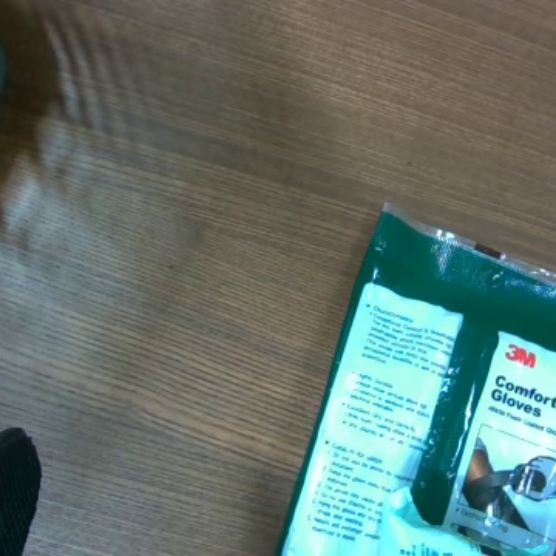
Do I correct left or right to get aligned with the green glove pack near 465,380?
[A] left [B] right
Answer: B
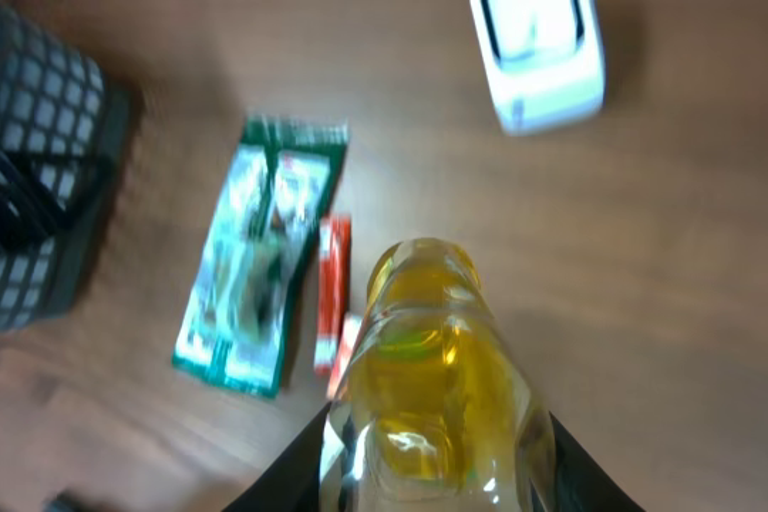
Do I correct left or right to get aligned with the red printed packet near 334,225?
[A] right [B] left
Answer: B
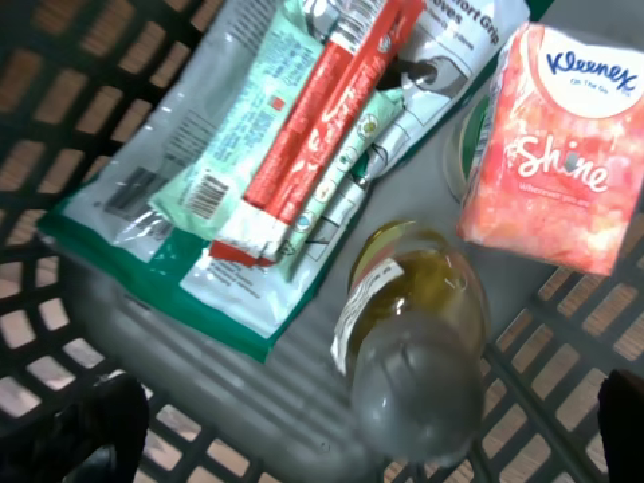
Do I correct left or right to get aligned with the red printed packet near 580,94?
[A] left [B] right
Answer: B
